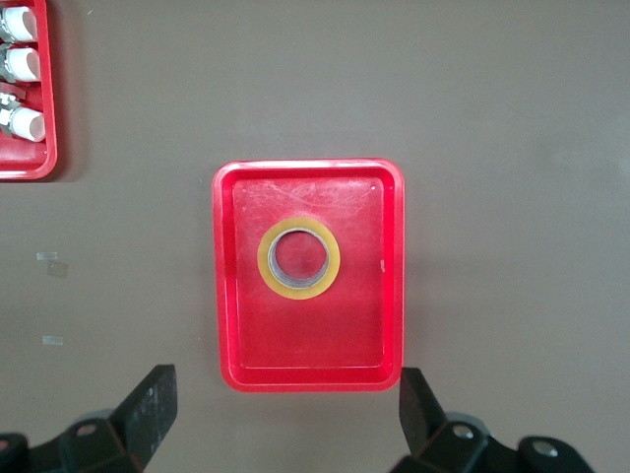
How far does the tray at [331, 337] sit from the gripper fingertips? Use millimetres. No need to be exact. Digits only.

422

the tape at [291, 288] less than 830 millimeters from the end effector fingertips

yes

